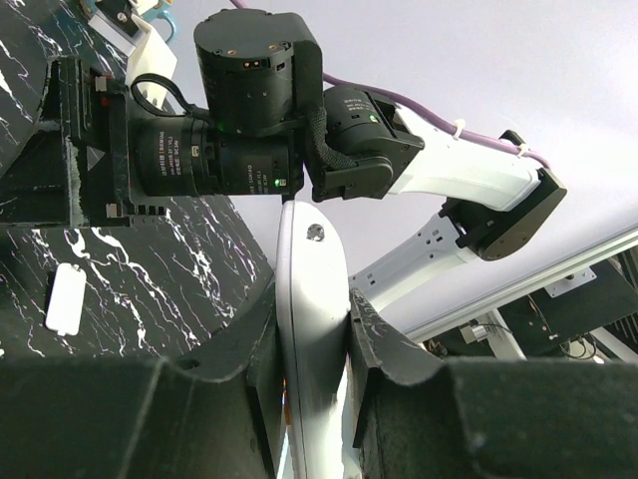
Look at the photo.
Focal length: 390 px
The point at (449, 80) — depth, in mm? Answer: Somewhere near 771 mm.
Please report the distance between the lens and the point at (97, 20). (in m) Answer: Roughly 0.265 m.
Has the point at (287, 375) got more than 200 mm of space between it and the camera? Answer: nope
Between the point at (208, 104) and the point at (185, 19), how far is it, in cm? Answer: approx 67.0 cm
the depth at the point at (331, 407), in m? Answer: Approximately 0.111 m.
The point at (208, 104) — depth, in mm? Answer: About 234 mm from the camera.
